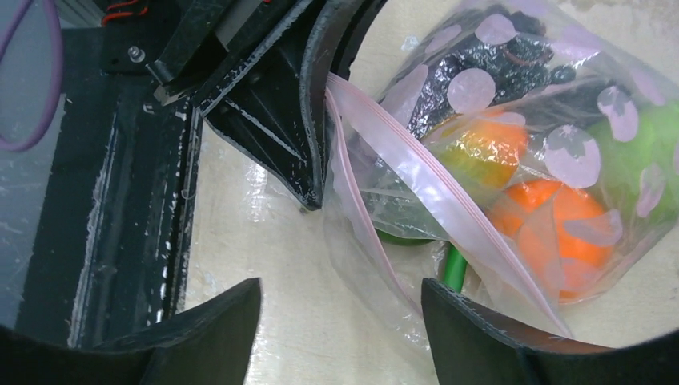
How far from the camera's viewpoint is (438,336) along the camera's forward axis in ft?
0.365

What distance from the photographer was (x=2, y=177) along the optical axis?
28.8cm

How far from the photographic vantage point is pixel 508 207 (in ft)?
0.624

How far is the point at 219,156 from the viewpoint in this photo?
0.952ft

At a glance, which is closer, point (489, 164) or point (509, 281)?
point (509, 281)

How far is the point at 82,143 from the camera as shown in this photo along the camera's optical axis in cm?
29.2

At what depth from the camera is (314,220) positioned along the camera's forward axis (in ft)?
0.894

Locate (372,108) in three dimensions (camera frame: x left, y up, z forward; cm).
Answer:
(-1.1, 3.7, 14.5)

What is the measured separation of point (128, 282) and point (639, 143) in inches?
13.71

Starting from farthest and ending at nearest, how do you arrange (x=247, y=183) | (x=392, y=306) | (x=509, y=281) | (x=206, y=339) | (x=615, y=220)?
(x=247, y=183), (x=392, y=306), (x=615, y=220), (x=509, y=281), (x=206, y=339)

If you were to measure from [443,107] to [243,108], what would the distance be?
11.1 cm

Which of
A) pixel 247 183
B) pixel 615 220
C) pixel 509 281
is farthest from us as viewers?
pixel 247 183

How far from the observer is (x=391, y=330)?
9.87 inches

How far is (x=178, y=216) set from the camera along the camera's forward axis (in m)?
0.279

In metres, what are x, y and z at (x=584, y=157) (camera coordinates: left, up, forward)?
(-0.127, 0.021, 0.183)

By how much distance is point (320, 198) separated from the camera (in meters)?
0.193

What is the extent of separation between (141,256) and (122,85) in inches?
6.00

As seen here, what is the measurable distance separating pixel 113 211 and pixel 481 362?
0.297 metres

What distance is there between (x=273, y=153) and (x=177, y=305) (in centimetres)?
16.1

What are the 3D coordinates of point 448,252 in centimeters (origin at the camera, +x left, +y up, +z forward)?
(-7.5, -4.0, 25.1)

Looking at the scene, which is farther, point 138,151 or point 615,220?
point 138,151

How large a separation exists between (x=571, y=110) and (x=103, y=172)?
13.35 inches

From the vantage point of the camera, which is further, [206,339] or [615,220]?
[615,220]
